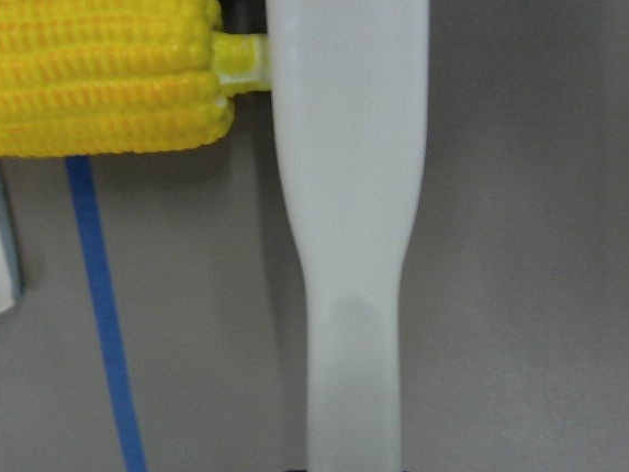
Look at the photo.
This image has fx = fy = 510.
depth from camera for point (329, 350)
In mm, please. No need to be exact. Answer in JSON.
Answer:
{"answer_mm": 125}
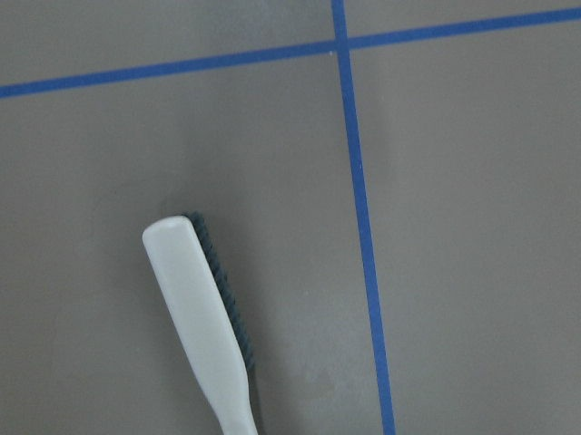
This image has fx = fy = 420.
depth from camera for point (538, 15)
In mm, please. No need to be exact. Answer in JSON.
Answer:
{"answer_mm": 339}
